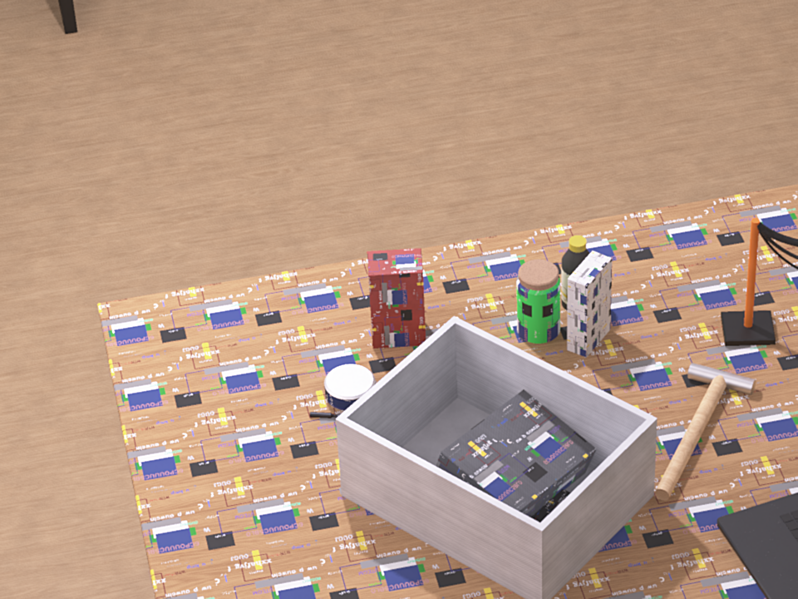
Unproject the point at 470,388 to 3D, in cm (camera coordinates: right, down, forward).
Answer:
(11.9, 14.6, 423.0)

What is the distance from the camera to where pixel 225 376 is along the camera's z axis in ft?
14.218

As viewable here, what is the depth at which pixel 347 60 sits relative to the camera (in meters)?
6.299

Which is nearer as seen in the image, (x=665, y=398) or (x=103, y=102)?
(x=665, y=398)

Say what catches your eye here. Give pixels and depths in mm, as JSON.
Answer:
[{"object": "box", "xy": [519, 455], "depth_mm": 4031}, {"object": "hammer", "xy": [701, 419], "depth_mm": 4176}]

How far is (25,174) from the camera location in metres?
6.007

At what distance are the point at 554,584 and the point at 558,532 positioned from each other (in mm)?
108

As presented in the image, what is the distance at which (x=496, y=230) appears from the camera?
5786 mm

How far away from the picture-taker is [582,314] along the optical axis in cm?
427.7

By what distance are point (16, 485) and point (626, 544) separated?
1672mm

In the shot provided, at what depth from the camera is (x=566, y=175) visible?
5928 millimetres

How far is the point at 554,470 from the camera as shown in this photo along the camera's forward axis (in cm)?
402.8

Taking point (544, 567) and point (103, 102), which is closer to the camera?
point (544, 567)

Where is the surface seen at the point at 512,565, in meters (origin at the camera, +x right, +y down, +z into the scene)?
(0.173, 0.405, 3.904)

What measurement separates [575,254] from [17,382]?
62.86 inches

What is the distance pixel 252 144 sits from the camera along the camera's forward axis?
238.59 inches

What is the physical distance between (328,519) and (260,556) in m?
0.131

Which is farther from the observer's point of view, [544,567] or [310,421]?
[310,421]
